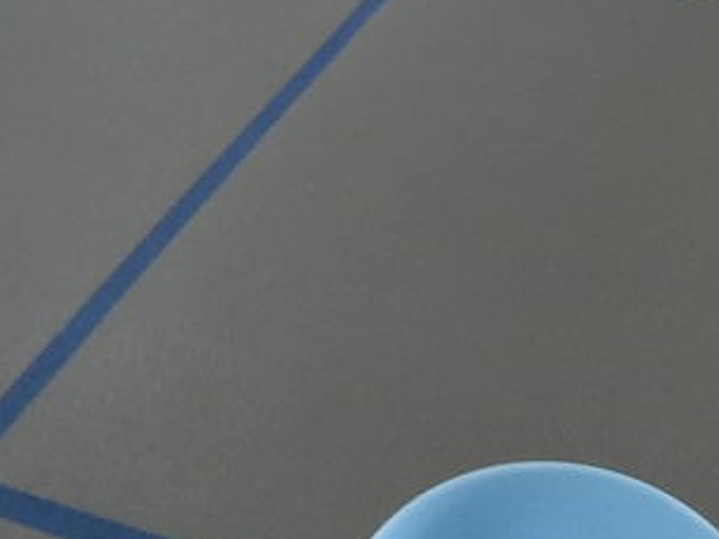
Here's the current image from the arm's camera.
**Question:** What's the range from the camera to the surface at (65, 128), in m? Reply in plain English.
**Answer:** I'd say 0.476 meters.

**Question:** Along the viewing direction, how far away is the surface at (154, 204), in m? Reply in plain English.
**Answer:** It's 0.431 meters away.

**Question:** Is the surface at (689, 143) nearer to the camera than the surface at (644, 433), or the other way round? Reply in plain English.
**Answer:** Closer: the surface at (644, 433)

**Question:** If you measured straight from the surface at (526, 384) to the surface at (535, 365) with a ruler, what would you get, in m? Reply in plain English.
**Answer:** Just about 0.009 meters.

**Question:** Find the depth of the surface at (609, 379). Answer in m. Reply in plain English.
**Answer:** Close to 0.347 meters.

**Question:** How distant is the surface at (644, 433) from the surface at (609, 379), in m? Reply in plain English.
**Answer:** Close to 0.025 meters.

